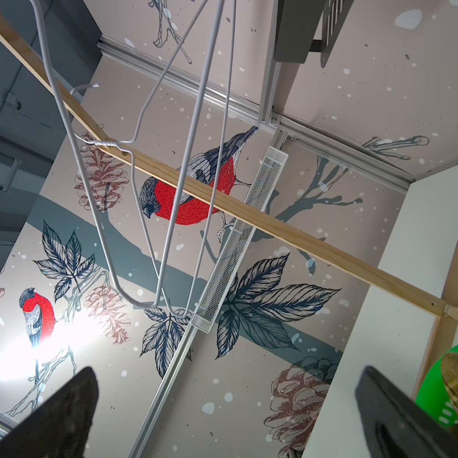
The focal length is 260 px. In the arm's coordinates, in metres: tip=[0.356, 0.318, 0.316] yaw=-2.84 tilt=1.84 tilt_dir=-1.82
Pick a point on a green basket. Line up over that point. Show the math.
Green basket: at (434, 401)
Spot straight below the gripper: right of the image
Offset right in the image ≈ 0.026 m, ignoring height (the point only appears left of the landing spot because of the viewpoint)
Offset up in the image ≈ 0.178 m
Image right, in the arm's axes = (cos(yaw), sin(yaw)) = (cos(-2.84), sin(-2.84)) = (-0.955, -0.297)
Image up, in the arm's axes = (-sin(yaw), cos(yaw)) = (0.297, -0.955)
Move = offset right × image right + offset up × image up = 0.026 × (-0.955, -0.297) + 0.178 × (0.297, -0.955) = (0.028, -0.178) m
Target = tip + move = (0.356, 0.318) + (0.028, -0.178) = (0.384, 0.140) m
Distance to move = √(0.028² + (-0.178)²) = 0.180 m
Already lined up (within 0.02 m)? 0.180 ≥ 0.02, so no
